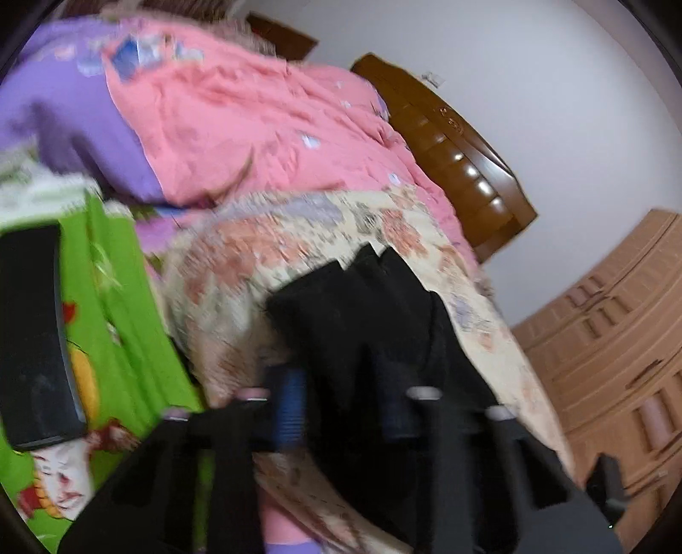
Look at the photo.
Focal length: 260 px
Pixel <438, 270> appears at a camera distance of 0.421 m.
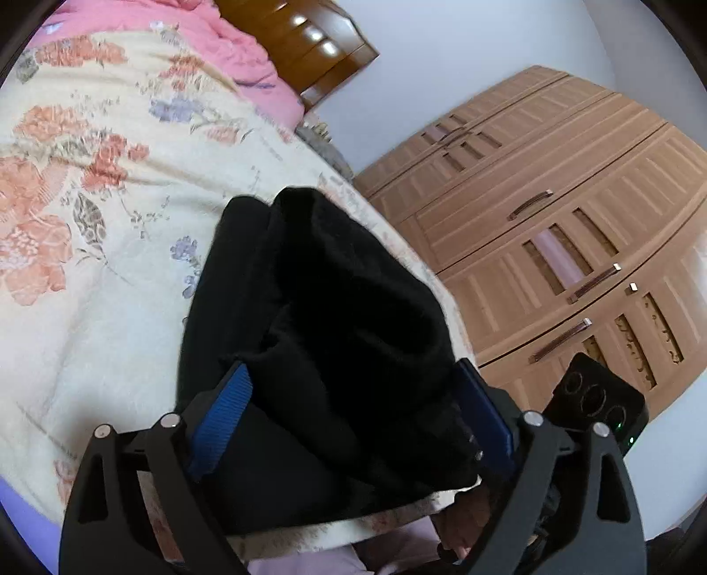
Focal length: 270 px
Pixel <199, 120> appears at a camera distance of 0.245 m.
